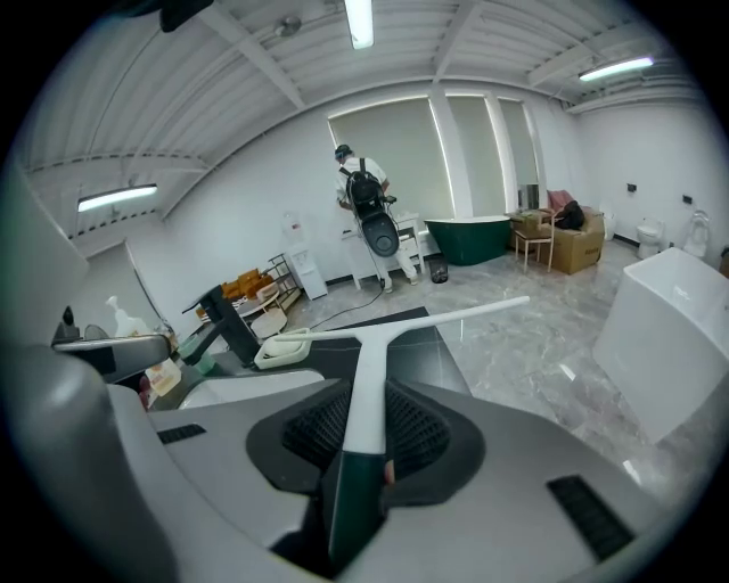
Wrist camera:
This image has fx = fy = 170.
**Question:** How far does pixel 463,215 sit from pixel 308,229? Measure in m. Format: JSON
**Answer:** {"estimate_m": 2.65}

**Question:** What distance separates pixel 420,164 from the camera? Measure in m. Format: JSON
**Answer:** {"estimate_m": 2.33}

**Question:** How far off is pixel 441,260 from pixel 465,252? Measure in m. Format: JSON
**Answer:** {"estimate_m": 0.50}

